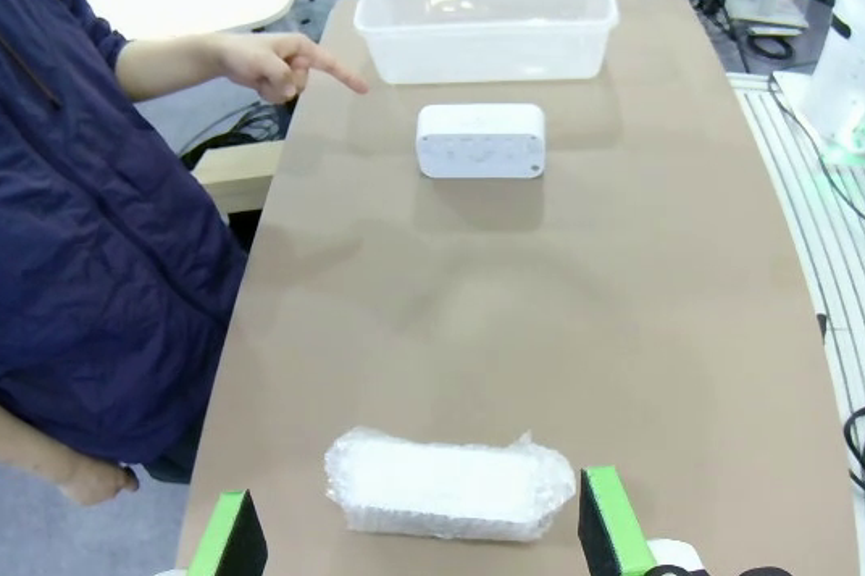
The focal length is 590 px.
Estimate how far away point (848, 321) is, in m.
0.62
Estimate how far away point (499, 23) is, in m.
0.62
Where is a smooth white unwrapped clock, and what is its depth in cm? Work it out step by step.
Location: (483, 141)
Opposite edges: (415, 141), (544, 141)
Apparent size = 544 - 415 = 129 px
Real size ≈ 13.4 cm
Distance = focal length · real size / apparent size = 590 · 13.4 / 129 = 61.3 cm
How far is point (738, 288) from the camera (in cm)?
52.0
